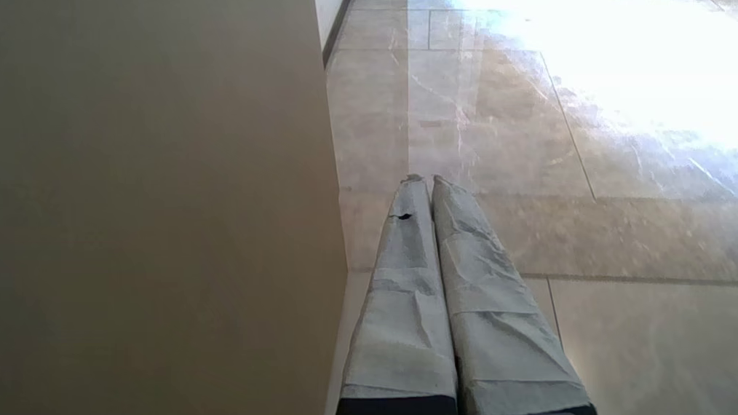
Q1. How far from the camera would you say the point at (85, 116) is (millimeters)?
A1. 210 mm

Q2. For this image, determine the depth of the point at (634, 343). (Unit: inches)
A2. 32.0 in

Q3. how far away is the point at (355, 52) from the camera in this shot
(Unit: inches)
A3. 69.2 in

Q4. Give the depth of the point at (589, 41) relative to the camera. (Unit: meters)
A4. 1.757 m

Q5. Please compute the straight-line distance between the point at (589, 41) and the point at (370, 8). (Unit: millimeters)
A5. 923 mm

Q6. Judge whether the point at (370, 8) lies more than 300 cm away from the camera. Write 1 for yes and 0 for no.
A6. 0

